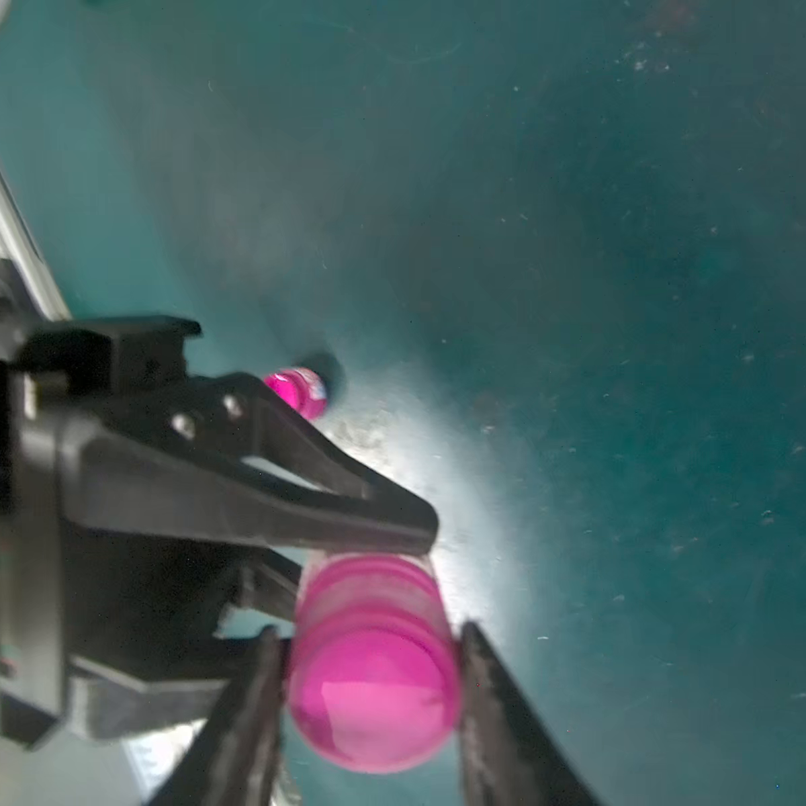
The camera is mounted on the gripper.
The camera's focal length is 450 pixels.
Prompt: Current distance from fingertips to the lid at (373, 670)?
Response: About 1.1cm

